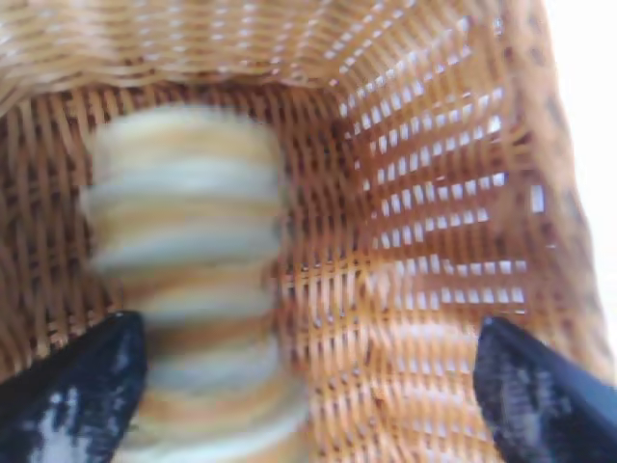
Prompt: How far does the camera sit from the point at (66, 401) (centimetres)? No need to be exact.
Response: 8 centimetres, roughly.

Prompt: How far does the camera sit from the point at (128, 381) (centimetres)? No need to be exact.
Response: That's 11 centimetres.

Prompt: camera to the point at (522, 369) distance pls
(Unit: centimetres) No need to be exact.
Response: Depth: 10 centimetres.

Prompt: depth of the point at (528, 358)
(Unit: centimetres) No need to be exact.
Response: About 10 centimetres from the camera.

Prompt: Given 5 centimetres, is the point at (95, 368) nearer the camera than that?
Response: No.

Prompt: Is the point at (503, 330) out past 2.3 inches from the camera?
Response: Yes.

